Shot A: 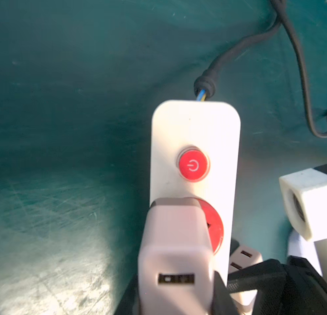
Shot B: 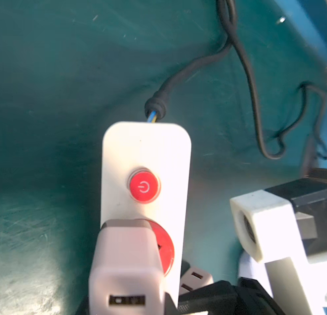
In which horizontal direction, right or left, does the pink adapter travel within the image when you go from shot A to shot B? left
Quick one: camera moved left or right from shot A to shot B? right
